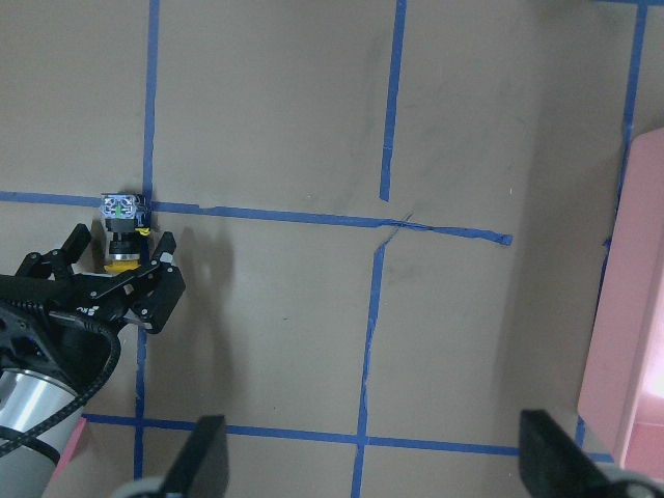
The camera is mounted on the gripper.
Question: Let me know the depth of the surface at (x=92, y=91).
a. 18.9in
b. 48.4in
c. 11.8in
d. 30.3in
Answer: a. 18.9in

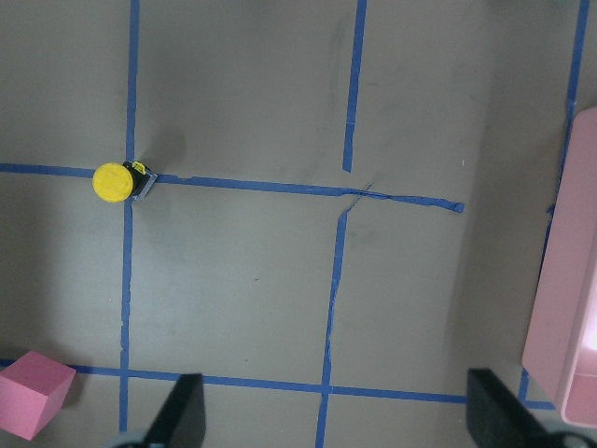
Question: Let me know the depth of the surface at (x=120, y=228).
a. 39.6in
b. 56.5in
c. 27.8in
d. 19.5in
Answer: d. 19.5in

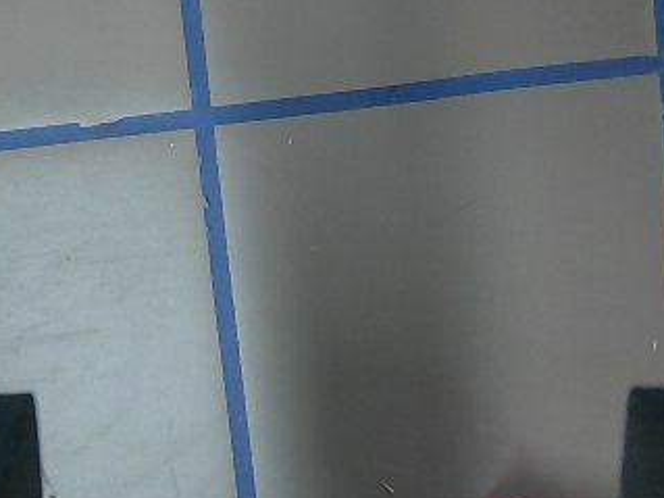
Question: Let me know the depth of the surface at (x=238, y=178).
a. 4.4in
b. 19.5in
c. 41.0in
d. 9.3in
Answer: b. 19.5in

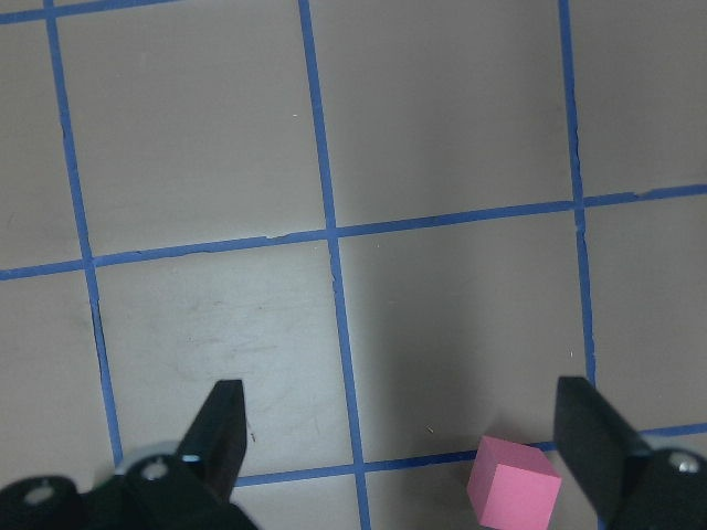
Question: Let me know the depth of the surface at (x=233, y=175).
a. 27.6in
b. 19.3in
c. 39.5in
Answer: b. 19.3in

